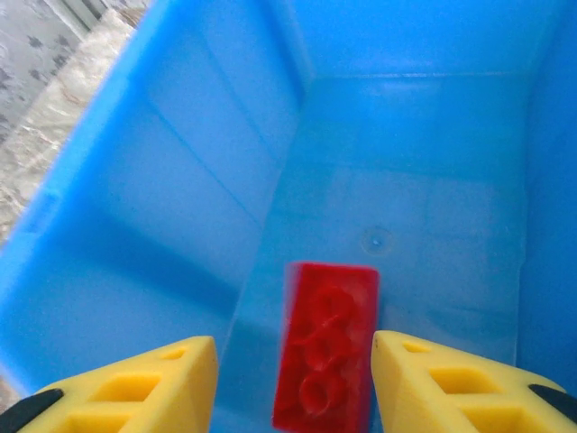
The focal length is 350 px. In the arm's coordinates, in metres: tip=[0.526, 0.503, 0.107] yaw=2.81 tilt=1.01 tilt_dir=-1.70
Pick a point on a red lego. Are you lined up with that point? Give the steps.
Red lego: at (331, 406)
Going straight down, the gripper lands at: (320, 365)
Error right in the image: about 0.003 m
Error up in the image: about -0.012 m
Image right, in the arm's axes = (cos(yaw), sin(yaw)) = (cos(2.81), sin(2.81)) = (-0.946, 0.326)
Image up, in the arm's axes = (-sin(yaw), cos(yaw)) = (-0.326, -0.946)
Move = error right * image right + error up * image up = 0.003 * (-0.946, 0.326) + (-0.012) * (-0.326, -0.946) = (0.001, 0.012) m
Goal = tip + move = (0.526, 0.503) + (0.001, 0.012) = (0.527, 0.515) m
Length of the move = sqrt(0.001^2 + 0.012^2) = 0.012 m
Lined up (within 0.02 m)? 0.012 < 0.02, so yes
